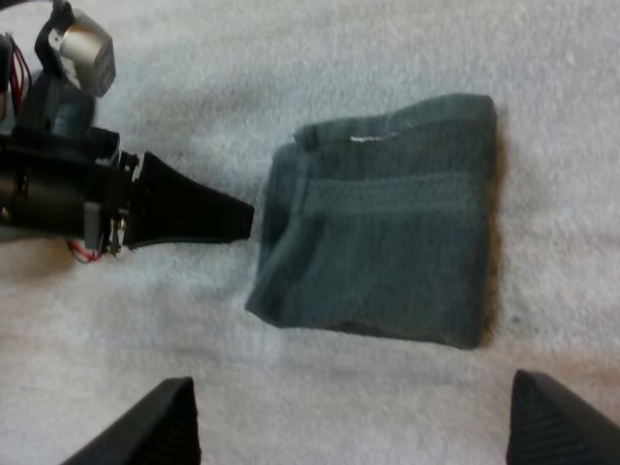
Report the point-to-point distance between the point at [52, 211] and the folded towel at [387, 242].
Answer:
approximately 7.6 inches
Give the depth of the point at [435, 101] relative to the camera.
Answer:
approximately 14.7 inches
How much distance separates the camera from the folded towel at [387, 242]?
Answer:
approximately 14.4 inches
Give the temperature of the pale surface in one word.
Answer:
Unknown
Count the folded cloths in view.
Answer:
One folded cloth
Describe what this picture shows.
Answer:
A dark grey-green folded cloth lies on a pale fabric-like surface, with a black robot gripper reaching in from the left and dark gripper tips at the bottom corners.
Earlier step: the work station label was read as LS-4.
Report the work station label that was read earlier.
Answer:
The work station label was LS-4.
